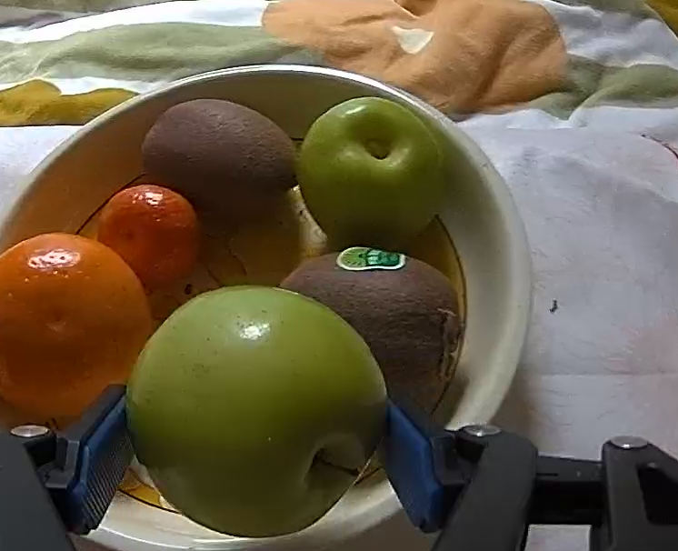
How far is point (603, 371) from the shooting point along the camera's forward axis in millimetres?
229

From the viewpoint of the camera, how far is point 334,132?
0.746 feet

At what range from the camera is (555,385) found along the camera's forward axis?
8.99 inches

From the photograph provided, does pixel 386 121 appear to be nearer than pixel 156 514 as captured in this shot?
No

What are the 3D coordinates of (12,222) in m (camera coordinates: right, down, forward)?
(-0.128, -0.020, 0.246)

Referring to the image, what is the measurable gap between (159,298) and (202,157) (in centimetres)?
5.6

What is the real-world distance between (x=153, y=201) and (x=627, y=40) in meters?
0.517

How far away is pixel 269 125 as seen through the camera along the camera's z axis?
25.6cm

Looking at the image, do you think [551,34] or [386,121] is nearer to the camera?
[386,121]

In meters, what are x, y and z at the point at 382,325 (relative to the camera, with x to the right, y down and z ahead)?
(0.012, 0.014, 0.193)

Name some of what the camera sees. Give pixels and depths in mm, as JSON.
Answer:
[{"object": "small mandarin", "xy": [148, 235], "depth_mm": 231}, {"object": "big green apple", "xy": [253, 408], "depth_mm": 110}, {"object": "kiwi", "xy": [218, 158], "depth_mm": 246}, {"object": "small green apple", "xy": [371, 176], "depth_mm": 220}, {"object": "large orange", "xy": [59, 322], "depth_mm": 194}]

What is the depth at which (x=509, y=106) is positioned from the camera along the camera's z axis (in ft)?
1.843

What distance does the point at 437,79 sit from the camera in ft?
1.846

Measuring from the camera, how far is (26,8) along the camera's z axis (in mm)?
708

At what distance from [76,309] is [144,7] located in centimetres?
55.4

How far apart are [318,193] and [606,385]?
0.403 ft

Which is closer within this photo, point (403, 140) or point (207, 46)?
point (403, 140)

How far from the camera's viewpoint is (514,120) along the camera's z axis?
0.548m
